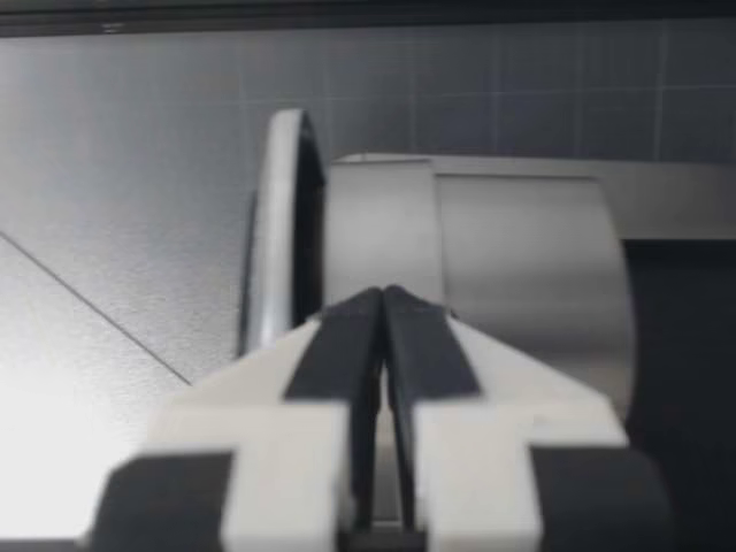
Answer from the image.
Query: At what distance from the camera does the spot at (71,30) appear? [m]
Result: about 0.410 m
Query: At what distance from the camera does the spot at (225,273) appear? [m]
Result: about 0.452 m
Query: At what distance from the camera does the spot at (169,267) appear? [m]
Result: about 0.450 m
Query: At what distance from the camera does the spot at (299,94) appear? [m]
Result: about 0.420 m
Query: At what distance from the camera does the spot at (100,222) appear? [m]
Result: about 0.441 m
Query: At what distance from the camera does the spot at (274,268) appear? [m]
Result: about 0.175 m
